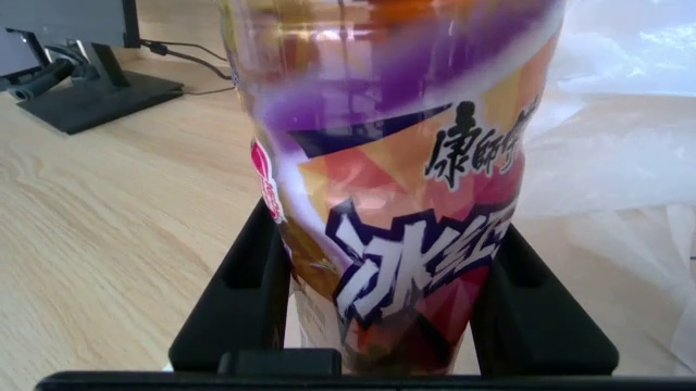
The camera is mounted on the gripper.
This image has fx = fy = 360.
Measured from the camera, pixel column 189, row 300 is 21.6 centimetres away.
